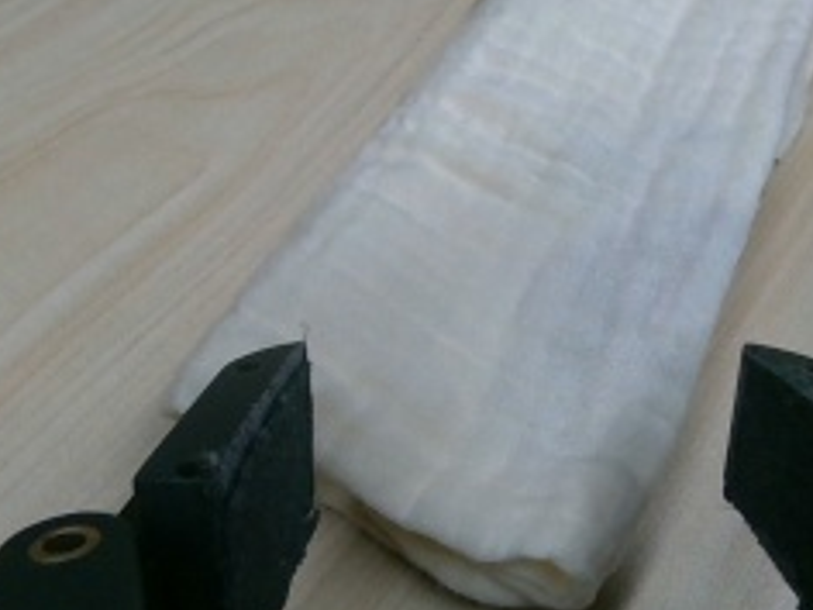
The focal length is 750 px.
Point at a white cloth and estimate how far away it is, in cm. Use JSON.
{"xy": [497, 284], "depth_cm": 14.4}
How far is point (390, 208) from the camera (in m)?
0.152
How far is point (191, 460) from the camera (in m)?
0.068
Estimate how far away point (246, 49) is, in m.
0.170
